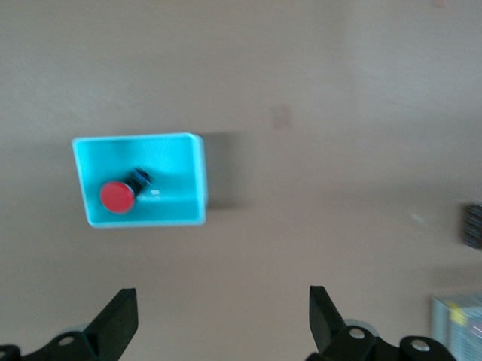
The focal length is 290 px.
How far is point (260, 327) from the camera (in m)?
0.469
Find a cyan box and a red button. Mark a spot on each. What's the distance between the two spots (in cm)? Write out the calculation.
Cyan box: at (175, 199), depth ≈ 41.9 cm
Red button: at (117, 198), depth ≈ 34.2 cm
Offset across the image ≈ 5.0 cm
Depth offset = 41.9 - 34.2 = 7.7 cm
Straight-line distance = √(offset across the image² + depth offset²) = √(5.0² + 7.7²) = 9.2 cm
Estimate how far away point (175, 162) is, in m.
0.406
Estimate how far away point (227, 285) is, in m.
0.451
